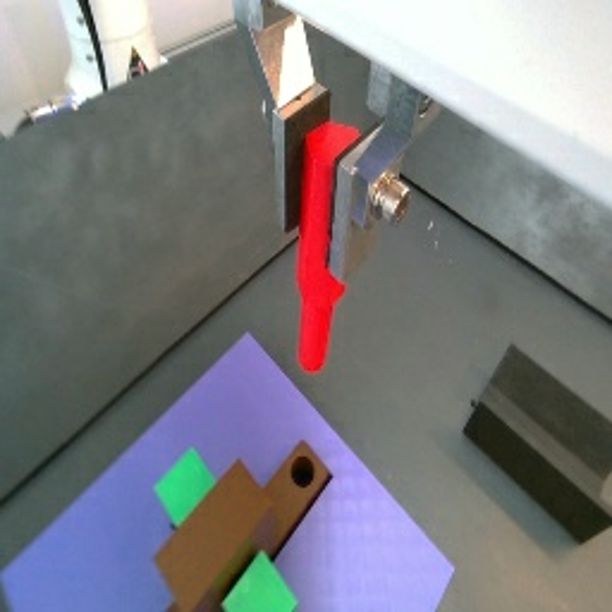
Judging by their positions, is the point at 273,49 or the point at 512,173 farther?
the point at 512,173

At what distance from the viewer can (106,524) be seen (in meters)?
0.276

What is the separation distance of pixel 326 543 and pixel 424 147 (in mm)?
471

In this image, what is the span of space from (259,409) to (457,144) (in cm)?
43.1

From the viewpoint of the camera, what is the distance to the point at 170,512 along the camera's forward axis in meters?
0.230

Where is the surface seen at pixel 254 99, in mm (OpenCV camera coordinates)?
(-56, -200, 475)

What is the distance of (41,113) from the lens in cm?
55.5

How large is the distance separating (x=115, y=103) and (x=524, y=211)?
0.516m

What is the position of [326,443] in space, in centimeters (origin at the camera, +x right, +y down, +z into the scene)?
(2.3, 8.5, 31.5)

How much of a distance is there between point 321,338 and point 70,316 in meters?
0.296

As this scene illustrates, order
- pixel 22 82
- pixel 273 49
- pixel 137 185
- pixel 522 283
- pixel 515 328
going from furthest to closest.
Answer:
pixel 22 82, pixel 522 283, pixel 515 328, pixel 137 185, pixel 273 49

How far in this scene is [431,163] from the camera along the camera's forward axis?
571mm

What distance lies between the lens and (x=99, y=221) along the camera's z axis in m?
0.376

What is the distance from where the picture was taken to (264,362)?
0.353 metres

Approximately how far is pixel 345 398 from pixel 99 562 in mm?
243

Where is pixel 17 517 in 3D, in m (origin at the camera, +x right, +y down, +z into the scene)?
(-0.248, 0.139, 0.328)

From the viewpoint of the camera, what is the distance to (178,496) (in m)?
0.236

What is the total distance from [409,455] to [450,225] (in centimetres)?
29.0

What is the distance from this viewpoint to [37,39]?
2.543ft

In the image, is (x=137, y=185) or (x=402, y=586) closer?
(x=402, y=586)

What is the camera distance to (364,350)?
0.431 metres

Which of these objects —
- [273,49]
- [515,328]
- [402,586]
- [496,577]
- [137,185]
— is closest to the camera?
[273,49]

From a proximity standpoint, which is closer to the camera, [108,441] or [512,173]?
[108,441]
